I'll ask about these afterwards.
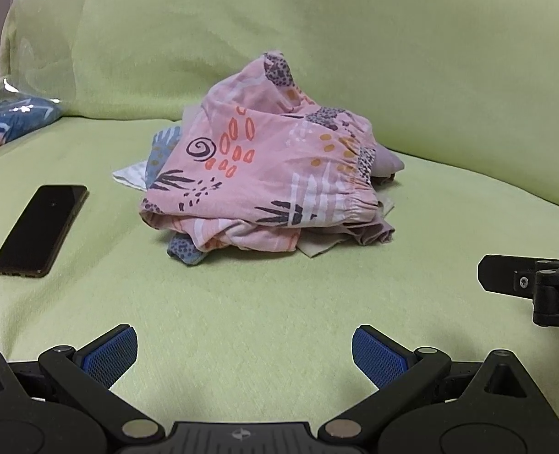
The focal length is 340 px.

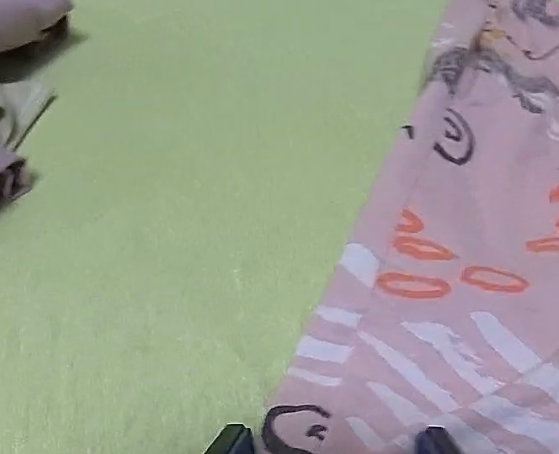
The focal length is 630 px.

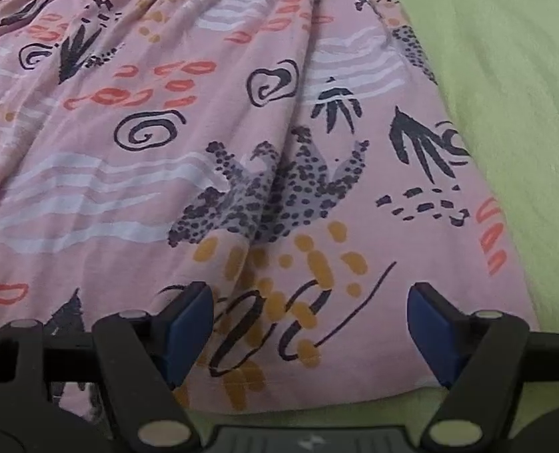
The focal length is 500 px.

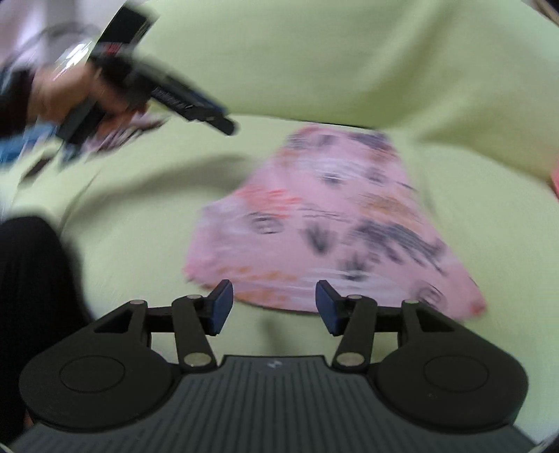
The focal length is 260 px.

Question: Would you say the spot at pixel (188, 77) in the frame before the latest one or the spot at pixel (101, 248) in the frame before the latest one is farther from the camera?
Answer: The spot at pixel (188, 77) in the frame before the latest one

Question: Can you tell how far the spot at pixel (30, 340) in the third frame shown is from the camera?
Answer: Roughly 8.2 centimeters

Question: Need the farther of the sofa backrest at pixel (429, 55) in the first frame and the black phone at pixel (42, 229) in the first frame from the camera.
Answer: The sofa backrest

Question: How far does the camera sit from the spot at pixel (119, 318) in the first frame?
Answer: Roughly 29.3 centimeters

